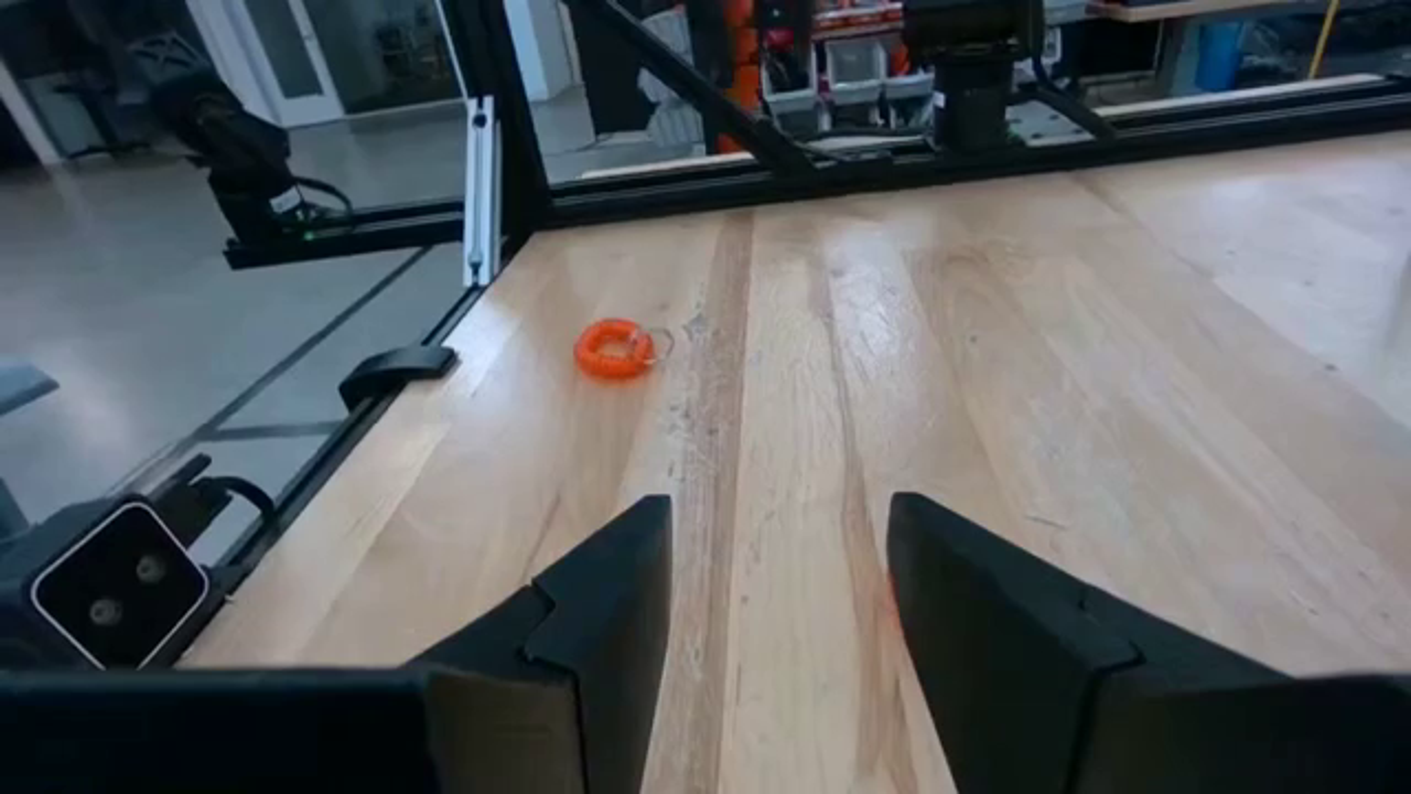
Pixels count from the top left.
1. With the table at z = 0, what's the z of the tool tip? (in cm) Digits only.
9.4
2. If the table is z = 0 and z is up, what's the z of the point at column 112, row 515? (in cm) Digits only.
5.2
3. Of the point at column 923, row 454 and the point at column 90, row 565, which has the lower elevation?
point at column 923, row 454
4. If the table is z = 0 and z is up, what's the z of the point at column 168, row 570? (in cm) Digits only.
2.7
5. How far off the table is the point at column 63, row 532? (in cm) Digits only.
5.4
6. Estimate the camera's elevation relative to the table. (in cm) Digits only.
16.7
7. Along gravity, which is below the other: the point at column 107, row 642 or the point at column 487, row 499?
point at column 487, row 499
